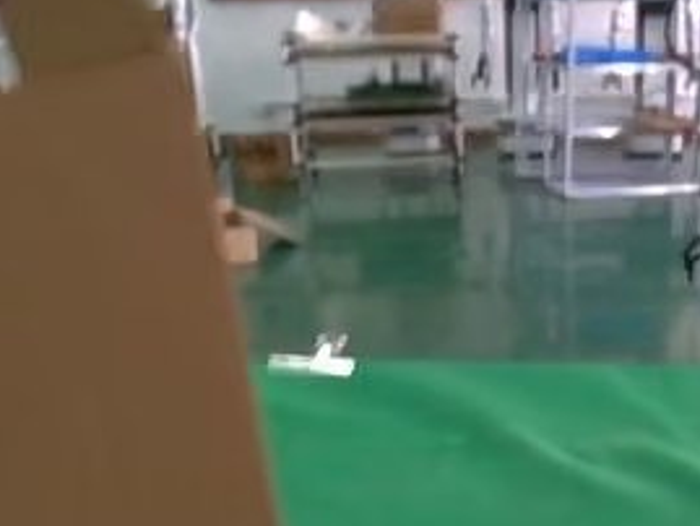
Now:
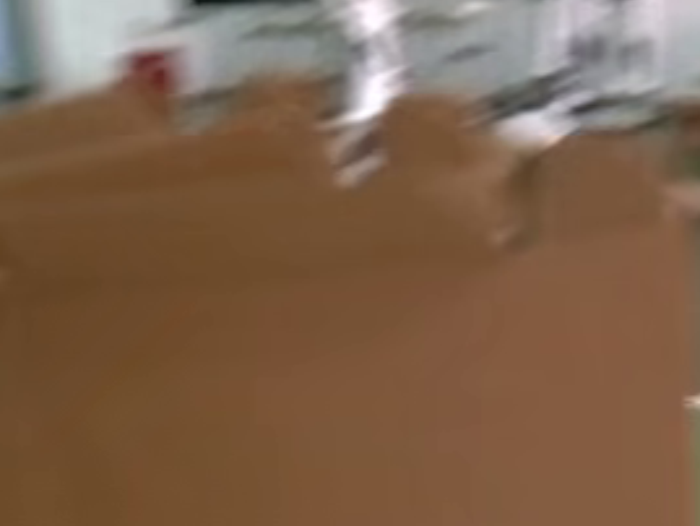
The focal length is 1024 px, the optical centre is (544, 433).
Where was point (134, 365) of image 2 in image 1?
out of view
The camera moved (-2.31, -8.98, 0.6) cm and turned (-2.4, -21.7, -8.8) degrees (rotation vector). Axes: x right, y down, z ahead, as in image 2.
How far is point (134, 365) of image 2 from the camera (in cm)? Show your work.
Same point in image 1: out of view, so can't triangulate
Depth ≈ 42.1 cm
